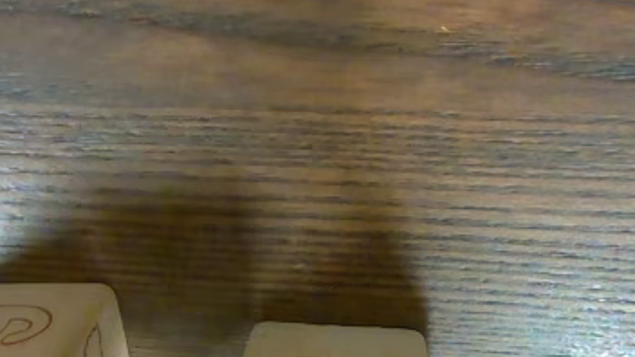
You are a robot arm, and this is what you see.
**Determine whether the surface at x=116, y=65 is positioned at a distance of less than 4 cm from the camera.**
Nope

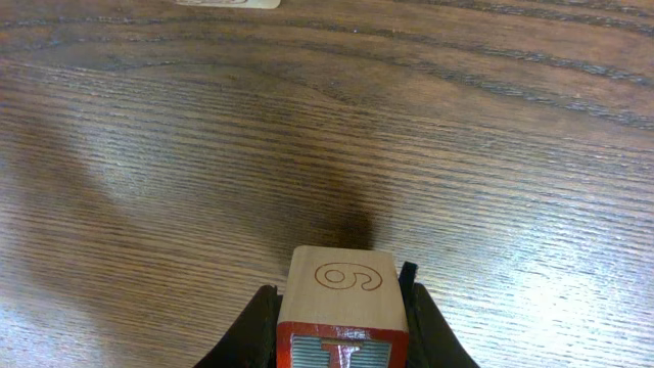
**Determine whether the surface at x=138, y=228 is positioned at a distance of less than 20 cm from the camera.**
Yep

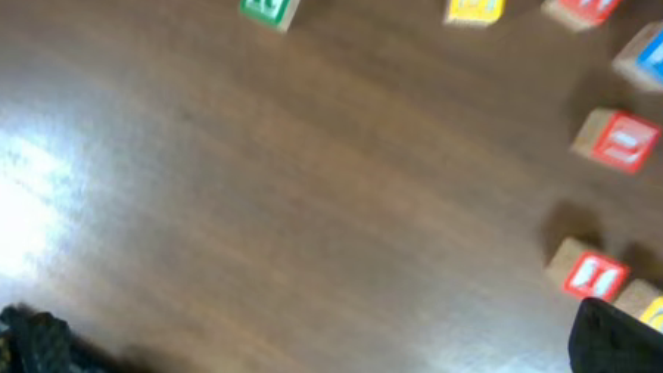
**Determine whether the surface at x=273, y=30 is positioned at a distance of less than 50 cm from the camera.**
Yep

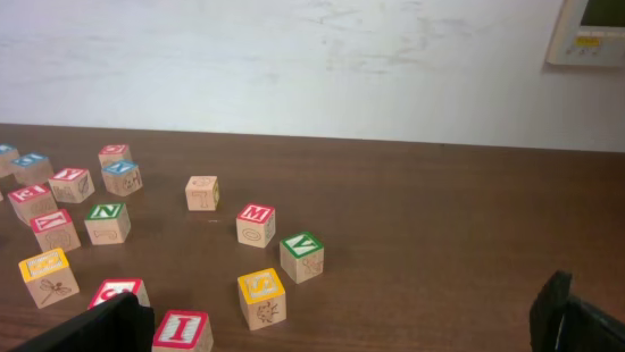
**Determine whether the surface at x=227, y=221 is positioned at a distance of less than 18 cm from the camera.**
Nope

